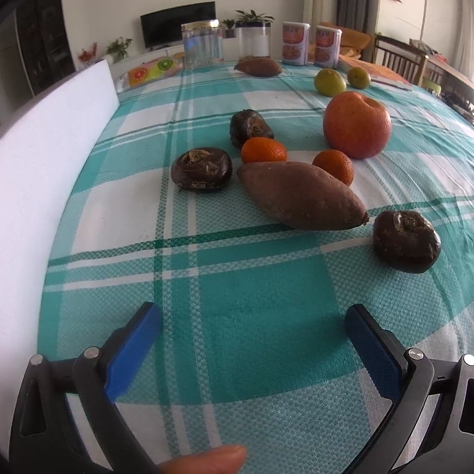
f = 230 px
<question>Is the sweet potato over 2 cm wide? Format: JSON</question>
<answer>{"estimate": true}</answer>
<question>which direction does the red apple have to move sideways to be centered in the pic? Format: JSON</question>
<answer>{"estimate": "left"}</answer>
